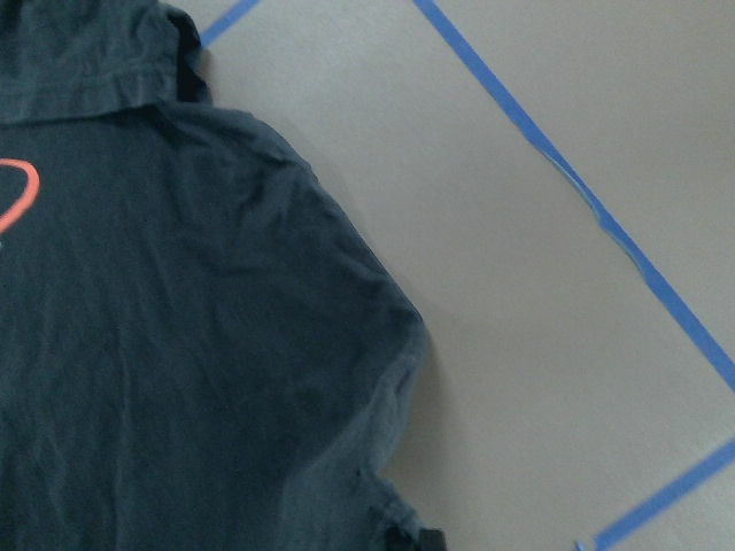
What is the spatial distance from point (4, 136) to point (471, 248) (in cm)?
31.7

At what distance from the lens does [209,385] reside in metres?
0.317

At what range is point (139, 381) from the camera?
31.9cm

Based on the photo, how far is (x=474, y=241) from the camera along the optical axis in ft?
1.057

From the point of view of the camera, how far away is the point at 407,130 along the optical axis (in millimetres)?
334

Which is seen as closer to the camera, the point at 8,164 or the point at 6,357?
the point at 6,357

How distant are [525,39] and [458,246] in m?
0.134

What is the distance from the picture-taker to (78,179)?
0.345 m

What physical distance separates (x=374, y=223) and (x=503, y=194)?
80 mm

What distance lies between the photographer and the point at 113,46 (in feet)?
1.110

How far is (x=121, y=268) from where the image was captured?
1.090 ft

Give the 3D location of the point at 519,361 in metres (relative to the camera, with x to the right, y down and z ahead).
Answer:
(0.089, 0.051, 0.313)

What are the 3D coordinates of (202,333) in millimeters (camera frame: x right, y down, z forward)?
(-101, 36, 322)

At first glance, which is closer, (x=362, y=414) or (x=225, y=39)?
(x=362, y=414)

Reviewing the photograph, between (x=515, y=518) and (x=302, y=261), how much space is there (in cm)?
19.5

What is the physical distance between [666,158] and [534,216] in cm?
8.2

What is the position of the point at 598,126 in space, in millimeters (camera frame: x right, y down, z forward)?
(137, -88, 316)

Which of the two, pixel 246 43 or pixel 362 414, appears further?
pixel 246 43

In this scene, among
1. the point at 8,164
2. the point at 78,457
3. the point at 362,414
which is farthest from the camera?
the point at 8,164

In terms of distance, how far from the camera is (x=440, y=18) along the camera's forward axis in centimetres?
33.5

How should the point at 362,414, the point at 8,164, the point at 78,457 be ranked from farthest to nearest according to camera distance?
the point at 8,164
the point at 78,457
the point at 362,414

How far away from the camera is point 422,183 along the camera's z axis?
33.0 centimetres

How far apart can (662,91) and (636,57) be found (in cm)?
2.5
